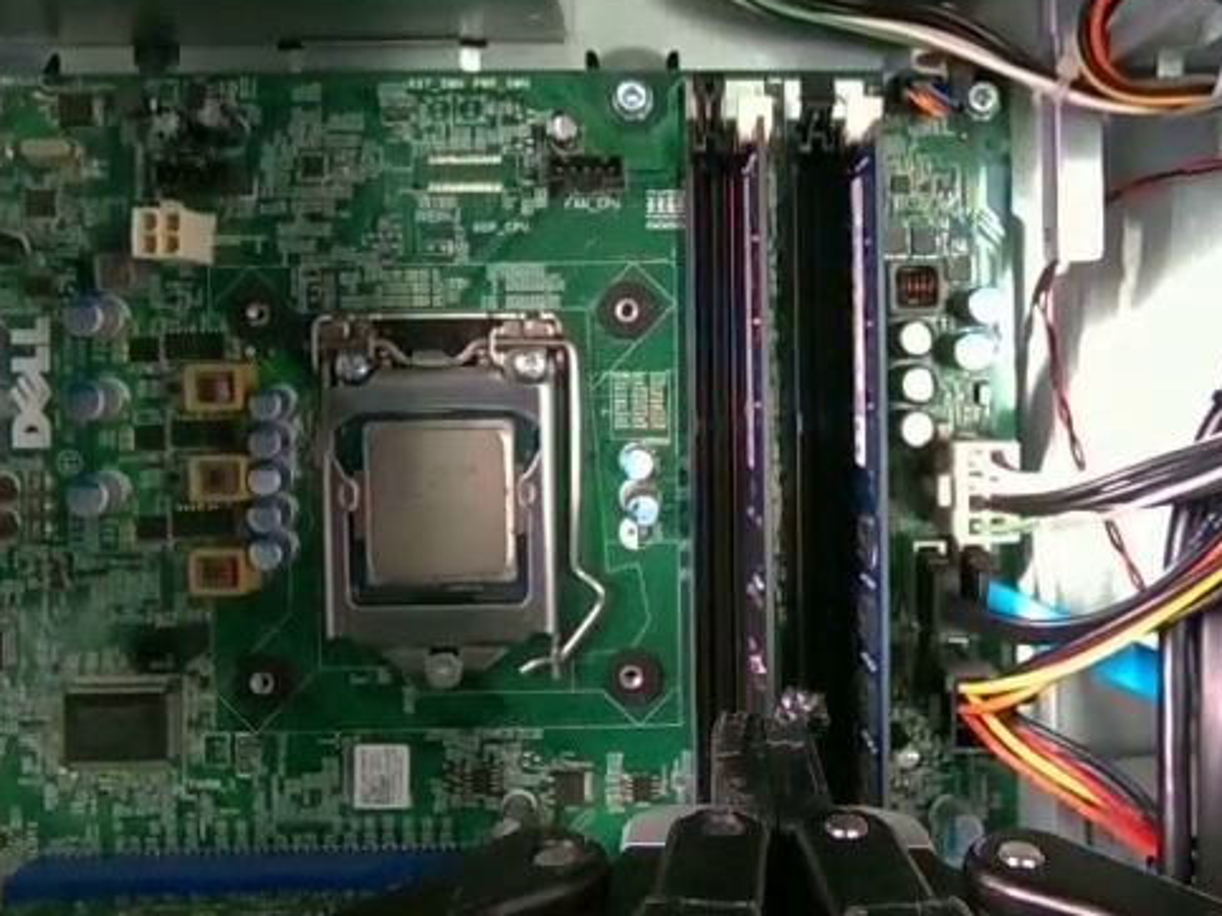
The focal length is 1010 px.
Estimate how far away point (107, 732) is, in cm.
20.0
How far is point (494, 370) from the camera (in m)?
0.202
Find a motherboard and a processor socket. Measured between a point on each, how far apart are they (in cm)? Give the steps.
Motherboard: at (122, 502), depth ~ 20.2 cm
Processor socket: at (441, 517), depth ~ 19.9 cm
Difference across the image ~ 6.6 cm
Depth difference = 20.2 - 19.9 = 0.3 cm
Straight-line distance = sqrt(difference across the image**2 + depth difference**2) = sqrt(6.6**2 + 0.3**2) = 6.6 cm
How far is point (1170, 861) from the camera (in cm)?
15.9
